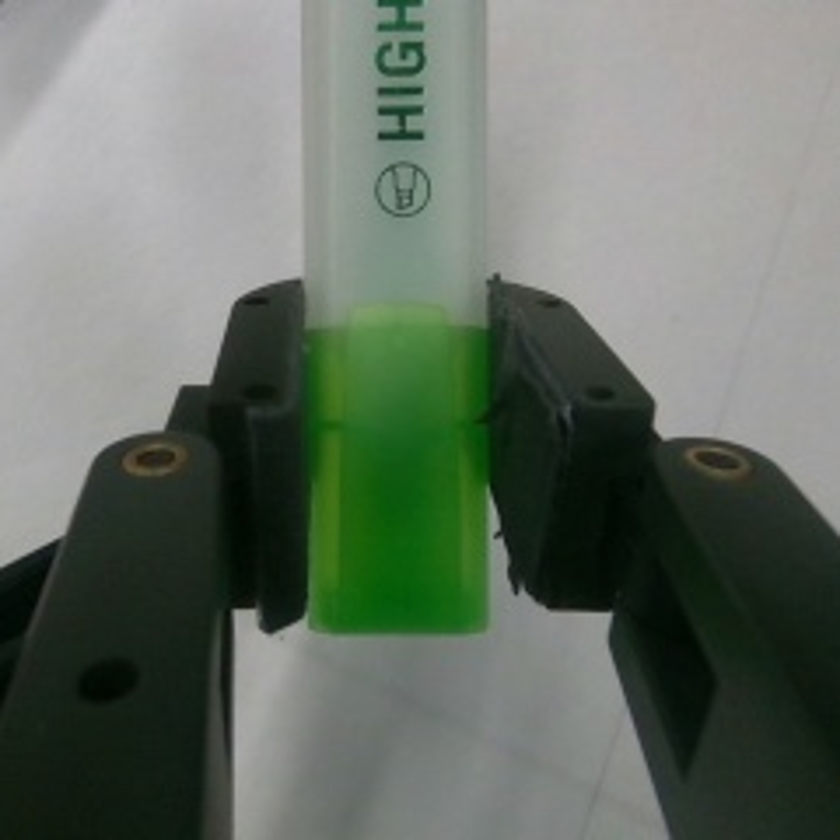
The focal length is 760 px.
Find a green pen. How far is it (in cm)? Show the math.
Pixel: (390, 50)
Edge pixels: (309, 316), (481, 316)
Size in pixels = 481 − 309 = 172 px
Physical size ≈ 2.1 cm
Distance = focal length × physical size / size in pixels = 760 × 2.1 / 172 = 9.3 cm
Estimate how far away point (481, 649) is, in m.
0.147
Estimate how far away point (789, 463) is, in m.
0.158
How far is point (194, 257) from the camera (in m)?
0.175
